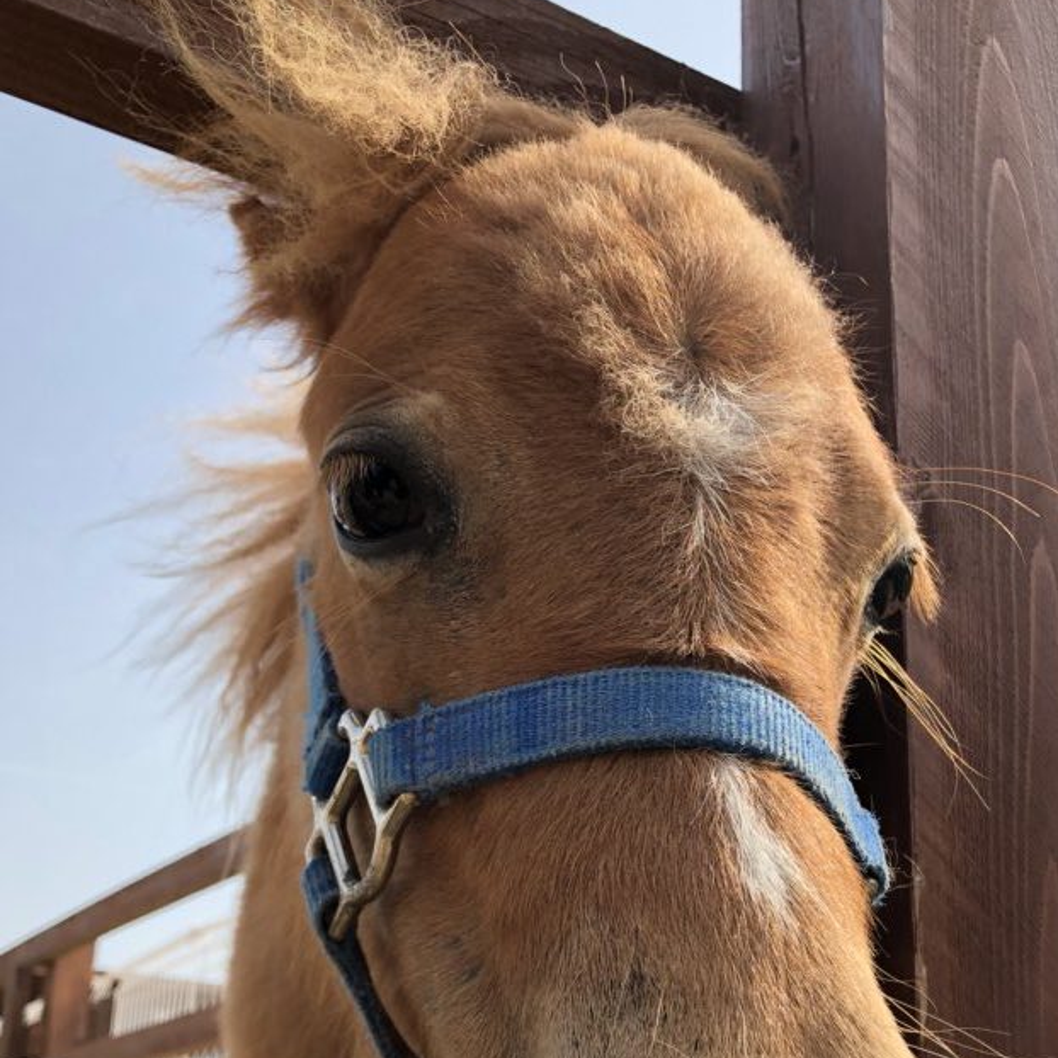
how long is the metal halter buckle
Measure in millimeters. No need to be exact.
Answer: 60
Checking: how far is the metal halter buckle from my camera right now in millimeters? No need to be exact.
Answer: 507
